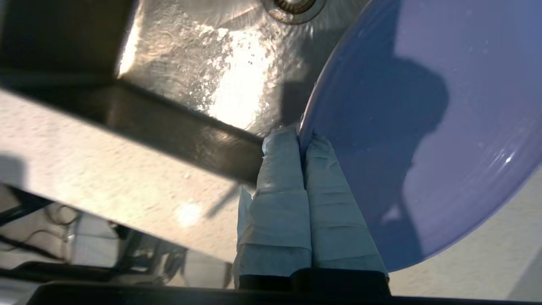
What's the z-distance of pixel (328,48) from the camera?
[a] 30.5 cm
[b] 47.6 cm
=> b
